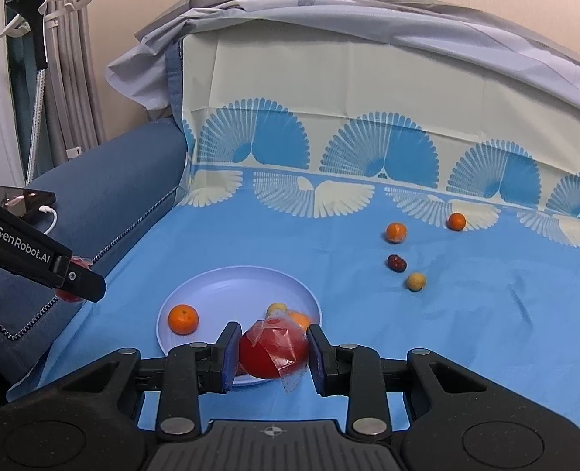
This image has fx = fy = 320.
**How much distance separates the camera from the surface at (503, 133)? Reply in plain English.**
Somewhere near 62.3 centimetres.

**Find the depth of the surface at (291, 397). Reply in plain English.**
Somewhere near 30.1 centimetres.

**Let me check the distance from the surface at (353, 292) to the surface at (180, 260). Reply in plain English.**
About 27.8 centimetres.

